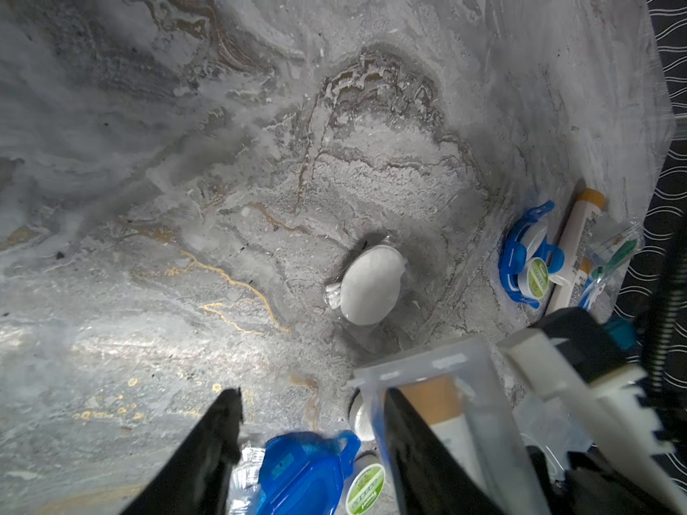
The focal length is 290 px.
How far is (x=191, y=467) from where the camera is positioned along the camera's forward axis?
6.2 centimetres

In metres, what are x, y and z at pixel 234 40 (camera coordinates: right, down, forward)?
(-0.055, -0.103, 0.136)

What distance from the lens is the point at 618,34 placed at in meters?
0.399

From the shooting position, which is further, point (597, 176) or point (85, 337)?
point (597, 176)

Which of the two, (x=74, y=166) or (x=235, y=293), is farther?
(x=235, y=293)

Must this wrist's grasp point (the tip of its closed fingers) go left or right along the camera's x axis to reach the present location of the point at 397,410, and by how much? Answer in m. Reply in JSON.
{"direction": "right", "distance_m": 0.026}

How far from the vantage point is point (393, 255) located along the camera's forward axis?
23.5 cm

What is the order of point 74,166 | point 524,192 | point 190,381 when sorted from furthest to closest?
1. point 524,192
2. point 190,381
3. point 74,166

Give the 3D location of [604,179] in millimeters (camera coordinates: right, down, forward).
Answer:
(388, -111, 475)

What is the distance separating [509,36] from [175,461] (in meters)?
0.358

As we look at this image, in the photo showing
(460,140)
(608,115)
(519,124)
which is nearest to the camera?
(460,140)

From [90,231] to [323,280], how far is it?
132 mm

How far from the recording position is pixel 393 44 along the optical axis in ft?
0.638

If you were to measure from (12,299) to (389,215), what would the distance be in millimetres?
215

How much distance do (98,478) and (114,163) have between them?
15.3 cm

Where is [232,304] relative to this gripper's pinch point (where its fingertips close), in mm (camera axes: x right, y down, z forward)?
(-55, -20, 69)

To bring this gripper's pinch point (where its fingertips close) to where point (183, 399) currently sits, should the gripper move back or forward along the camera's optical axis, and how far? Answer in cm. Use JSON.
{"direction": "forward", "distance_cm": 6.3}

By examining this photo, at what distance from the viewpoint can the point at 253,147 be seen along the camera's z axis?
0.153m

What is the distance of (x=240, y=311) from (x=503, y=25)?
31.1 cm

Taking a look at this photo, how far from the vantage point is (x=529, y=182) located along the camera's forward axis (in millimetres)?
342

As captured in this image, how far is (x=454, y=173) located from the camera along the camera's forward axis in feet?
0.855

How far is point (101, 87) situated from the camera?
0.109 metres

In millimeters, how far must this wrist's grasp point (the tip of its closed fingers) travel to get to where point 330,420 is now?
159

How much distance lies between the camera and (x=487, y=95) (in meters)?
0.266

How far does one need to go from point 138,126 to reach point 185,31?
0.048m

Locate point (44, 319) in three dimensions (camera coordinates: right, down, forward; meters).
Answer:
(-0.132, 0.026, 0.115)

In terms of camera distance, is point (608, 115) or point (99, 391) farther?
point (608, 115)
